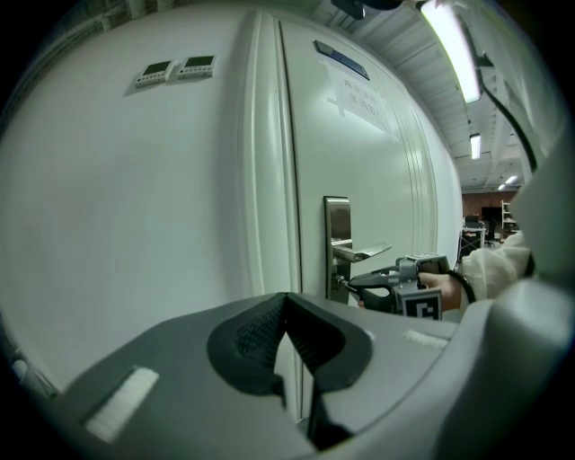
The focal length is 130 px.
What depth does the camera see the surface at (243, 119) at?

It's 192 millimeters away.

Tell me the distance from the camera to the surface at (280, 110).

Estimated at 232 millimeters.

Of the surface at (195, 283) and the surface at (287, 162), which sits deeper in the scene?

The surface at (287, 162) is more distant.

